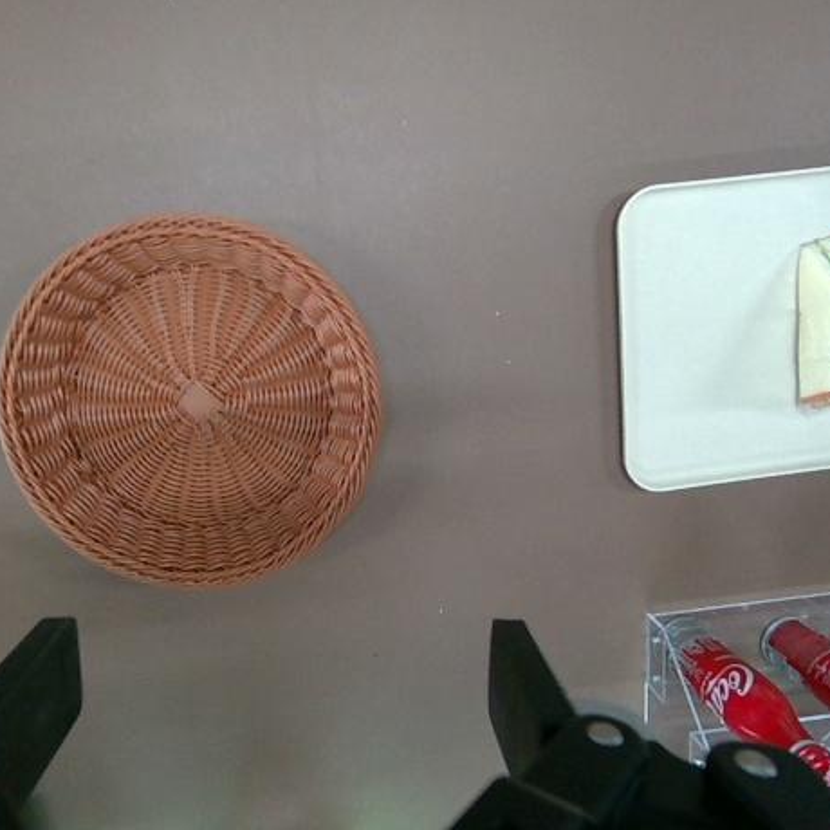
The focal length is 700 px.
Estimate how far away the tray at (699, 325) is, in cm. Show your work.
Physical size ~ 26.4 cm
Edges: (764, 176), (773, 475)
Apparent size = sqrt((773 - 764)**2 + (475 - 176)**2) = 299 px
Distance = focal length * physical size / apparent size = 700 * 26.4 / 299 = 61.8 cm
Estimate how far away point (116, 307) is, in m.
0.56
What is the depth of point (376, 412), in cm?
54.5
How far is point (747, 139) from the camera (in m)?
0.58
